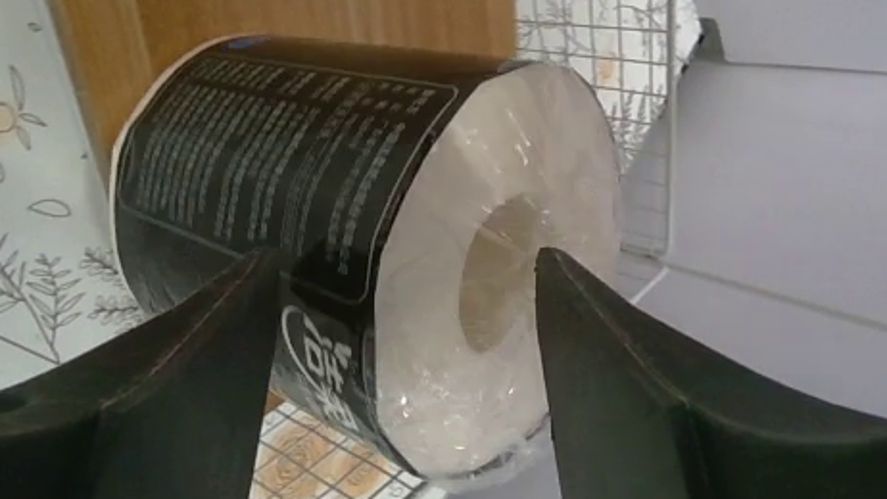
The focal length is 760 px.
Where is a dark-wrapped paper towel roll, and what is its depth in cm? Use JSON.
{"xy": [409, 177], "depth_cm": 13.7}
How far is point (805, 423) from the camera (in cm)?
6.5
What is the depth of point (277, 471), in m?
0.29
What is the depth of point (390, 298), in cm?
13.9
